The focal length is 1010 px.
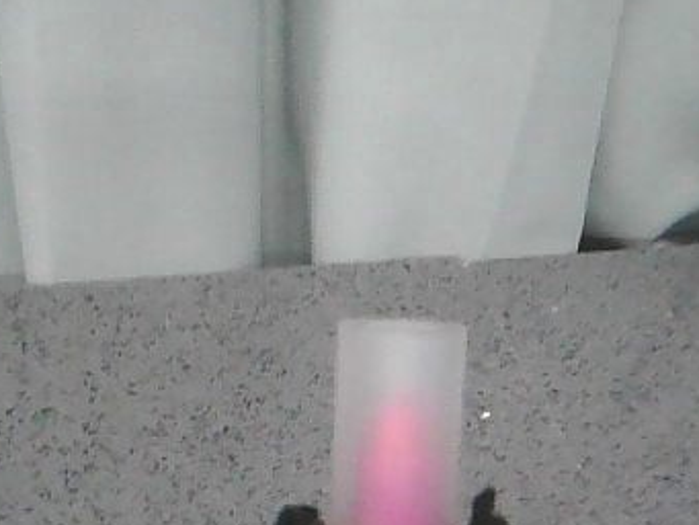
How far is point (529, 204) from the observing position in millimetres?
425

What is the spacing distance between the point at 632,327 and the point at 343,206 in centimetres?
13.2

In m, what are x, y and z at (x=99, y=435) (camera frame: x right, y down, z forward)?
(-0.082, 0.057, 0.334)

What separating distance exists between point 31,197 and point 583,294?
22.6 cm

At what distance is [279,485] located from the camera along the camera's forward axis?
32.9 centimetres

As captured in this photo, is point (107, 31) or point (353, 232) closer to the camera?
point (107, 31)

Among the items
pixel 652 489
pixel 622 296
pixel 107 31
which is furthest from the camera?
pixel 622 296

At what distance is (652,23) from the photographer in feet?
1.416

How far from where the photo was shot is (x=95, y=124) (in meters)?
0.345

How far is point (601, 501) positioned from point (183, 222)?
0.184 meters

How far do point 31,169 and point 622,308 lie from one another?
24.3 centimetres

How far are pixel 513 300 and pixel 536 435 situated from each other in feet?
0.245

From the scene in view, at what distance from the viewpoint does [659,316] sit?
1.402 feet

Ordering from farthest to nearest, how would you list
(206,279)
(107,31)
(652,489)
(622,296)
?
(622,296) → (206,279) → (652,489) → (107,31)

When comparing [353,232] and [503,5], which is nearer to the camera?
[503,5]

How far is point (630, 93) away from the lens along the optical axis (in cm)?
45.6

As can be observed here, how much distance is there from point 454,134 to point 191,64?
0.104m

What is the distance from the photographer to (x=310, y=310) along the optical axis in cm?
39.7

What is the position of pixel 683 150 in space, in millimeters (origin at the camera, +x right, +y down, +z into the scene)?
(162, -54, 485)

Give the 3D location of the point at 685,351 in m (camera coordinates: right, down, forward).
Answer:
(0.139, 0.037, 0.412)

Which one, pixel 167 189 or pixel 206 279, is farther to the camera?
pixel 206 279

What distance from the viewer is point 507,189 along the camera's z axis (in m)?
0.413

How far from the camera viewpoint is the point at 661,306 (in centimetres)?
43.4
